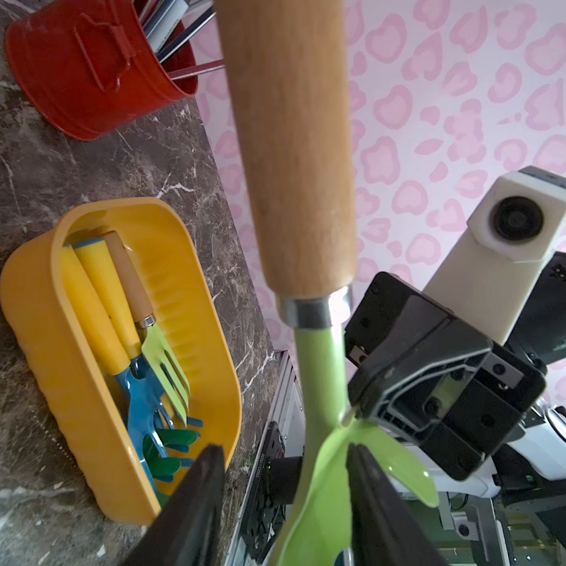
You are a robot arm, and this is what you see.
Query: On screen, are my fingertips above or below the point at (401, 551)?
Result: above
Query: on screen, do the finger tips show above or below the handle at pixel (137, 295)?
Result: below
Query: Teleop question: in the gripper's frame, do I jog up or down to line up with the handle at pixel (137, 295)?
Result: down
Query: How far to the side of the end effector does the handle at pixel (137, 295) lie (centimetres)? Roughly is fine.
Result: left: 14
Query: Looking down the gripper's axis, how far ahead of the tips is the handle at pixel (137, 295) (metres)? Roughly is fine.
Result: 0.20
